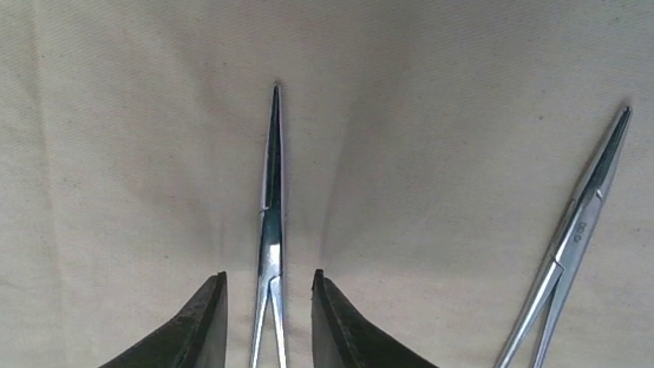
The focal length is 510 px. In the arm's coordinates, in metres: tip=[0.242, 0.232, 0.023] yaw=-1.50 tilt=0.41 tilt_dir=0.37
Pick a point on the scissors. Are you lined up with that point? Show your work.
Scissors: at (570, 240)
Spot straight below the gripper: (272, 273)
Gap right in the picture: about 0.084 m
Gap up in the picture: about 0.017 m
Picture right, in the arm's axes = (cos(yaw), sin(yaw)) = (cos(-1.50), sin(-1.50)) = (0.071, -0.997)
Picture up, in the arm's axes = (-sin(yaw), cos(yaw)) = (0.997, 0.071)
Move = gap right * picture right + gap up * picture up = 0.084 * (0.071, -0.997) + 0.017 * (0.997, 0.071) = (0.023, -0.083) m
Target = tip + move = (0.242, 0.232) + (0.023, -0.083) = (0.265, 0.149) m
Length of the move = sqrt(0.023^2 + (-0.083)^2) = 0.086 m
Lined up (within 0.02 m)? 0.086 >= 0.02, so no
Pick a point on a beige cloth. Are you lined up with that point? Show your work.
Beige cloth: at (21, 90)
Spot straight below the gripper: (272, 273)
Gap right in the picture: about -0.068 m
Gap up in the picture: about 0.055 m
Picture right, in the arm's axes = (cos(yaw), sin(yaw)) = (cos(-1.50), sin(-1.50)) = (0.071, -0.997)
Picture up, in the arm's axes = (-sin(yaw), cos(yaw)) = (0.997, 0.071)
Move = gap right * picture right + gap up * picture up = -0.068 * (0.071, -0.997) + 0.055 * (0.997, 0.071) = (0.050, 0.072) m
Target = tip + move = (0.242, 0.232) + (0.050, 0.072) = (0.292, 0.304) m
Length of the move = sqrt(0.050^2 + 0.072^2) = 0.088 m
Lined up (within 0.02 m)? 0.088 >= 0.02, so no
